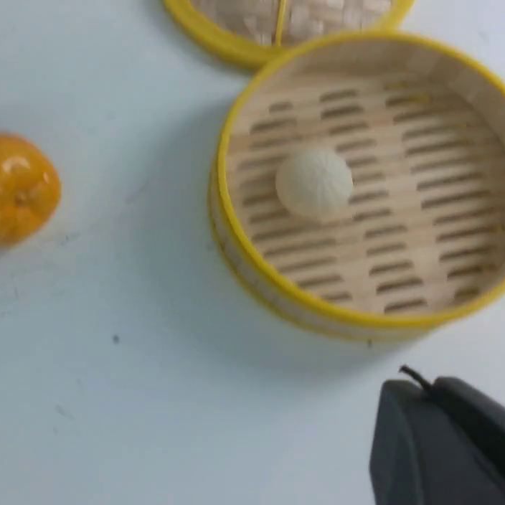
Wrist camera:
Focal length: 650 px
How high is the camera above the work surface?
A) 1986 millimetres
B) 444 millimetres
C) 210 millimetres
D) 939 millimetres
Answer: B
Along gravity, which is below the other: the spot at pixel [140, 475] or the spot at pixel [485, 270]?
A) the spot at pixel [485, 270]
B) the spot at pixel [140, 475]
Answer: B
